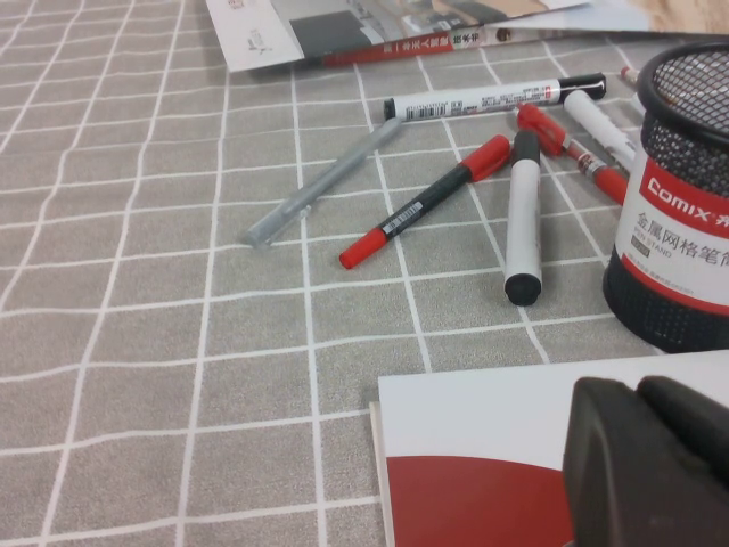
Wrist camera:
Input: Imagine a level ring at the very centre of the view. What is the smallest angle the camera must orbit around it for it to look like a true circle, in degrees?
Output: Roughly 50 deg.
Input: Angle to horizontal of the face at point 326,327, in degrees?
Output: Roughly 0 deg.
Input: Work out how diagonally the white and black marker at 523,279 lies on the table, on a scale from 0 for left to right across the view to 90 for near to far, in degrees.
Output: Roughly 80 deg.
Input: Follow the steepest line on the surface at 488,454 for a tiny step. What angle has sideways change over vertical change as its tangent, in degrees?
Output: Roughly 89 deg.
